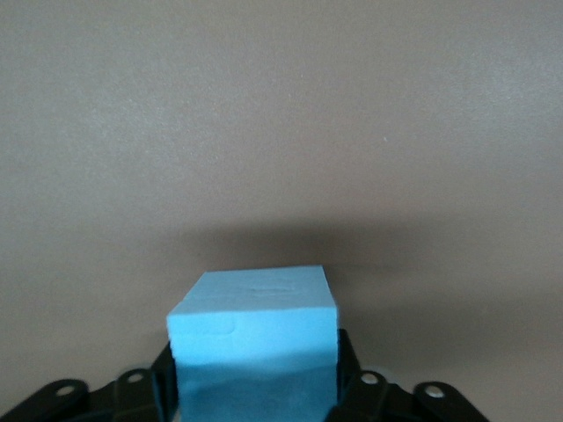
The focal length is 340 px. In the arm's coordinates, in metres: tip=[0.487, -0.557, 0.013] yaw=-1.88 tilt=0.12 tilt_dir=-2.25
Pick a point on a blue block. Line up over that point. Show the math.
Blue block: at (253, 334)
Going straight down, the gripper lands at: (262, 343)
Offset right in the picture ≈ -0.004 m
Offset up in the picture ≈ 0.026 m
Picture right, in the arm's axes = (cos(yaw), sin(yaw)) = (cos(-1.88), sin(-1.88)) = (-0.304, -0.953)
Picture up, in the arm's axes = (-sin(yaw), cos(yaw)) = (0.953, -0.304)
Move = offset right * picture right + offset up * picture up = -0.004 * (-0.304, -0.953) + 0.026 * (0.953, -0.304) = (0.026, -0.004) m
Goal = tip + move = (0.487, -0.557) + (0.026, -0.004) = (0.513, -0.561) m
Length of the move = sqrt(0.026^2 + (-0.004)^2) = 0.026 m
Already lined up (within 0.02 m)? 0.026 >= 0.02, so no
